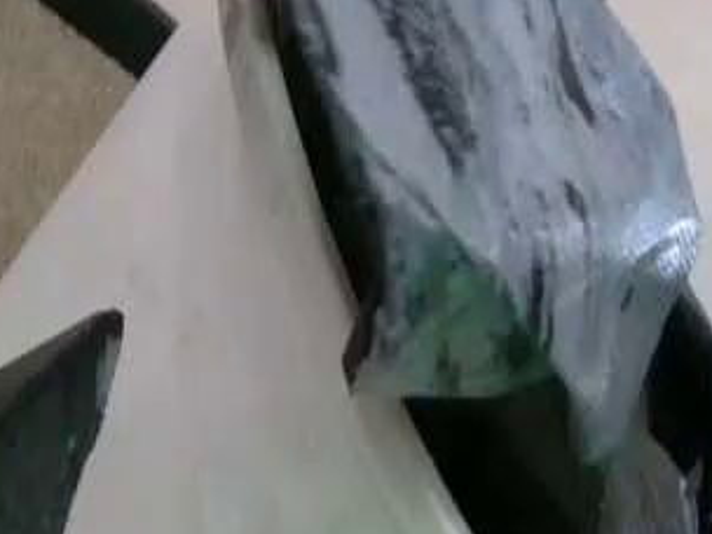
Which is closer: point [696, 111], point [678, 1]?
=> point [678, 1]
Report the point-to-point distance between point [701, 33] and point [19, 31]. Roughly is fine.
=> about 65 cm
Estimate how far from the lens point [19, 31] is. Roughly is fine.
=> about 55 cm
Let me know the depth of point [701, 33]. Roughly is fine.
=> about 79 cm
